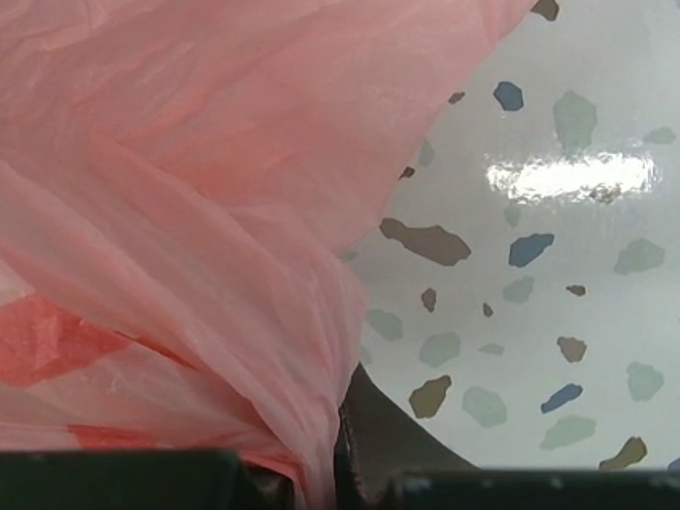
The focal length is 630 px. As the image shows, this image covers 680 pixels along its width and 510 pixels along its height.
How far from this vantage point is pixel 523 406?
0.745ft

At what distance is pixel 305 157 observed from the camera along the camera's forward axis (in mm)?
200

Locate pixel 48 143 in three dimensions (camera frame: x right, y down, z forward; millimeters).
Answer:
(-94, -36, 201)

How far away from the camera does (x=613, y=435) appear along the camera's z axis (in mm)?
226

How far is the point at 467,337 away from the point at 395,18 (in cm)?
10.8

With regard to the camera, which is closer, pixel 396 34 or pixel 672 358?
pixel 396 34

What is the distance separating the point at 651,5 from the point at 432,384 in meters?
0.14

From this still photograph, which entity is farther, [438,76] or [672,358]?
[672,358]

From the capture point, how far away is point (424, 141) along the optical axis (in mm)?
200

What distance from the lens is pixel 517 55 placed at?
188mm

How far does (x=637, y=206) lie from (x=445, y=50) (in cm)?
7.7

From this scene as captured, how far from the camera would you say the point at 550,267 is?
0.684ft

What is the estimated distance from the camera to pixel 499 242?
208mm

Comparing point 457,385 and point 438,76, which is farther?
point 457,385

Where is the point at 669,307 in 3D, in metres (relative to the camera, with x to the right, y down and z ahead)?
(0.108, 0.017, 0.208)

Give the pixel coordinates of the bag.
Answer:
(202,198)

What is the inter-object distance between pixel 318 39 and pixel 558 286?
11.1 centimetres

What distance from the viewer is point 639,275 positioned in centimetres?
20.5
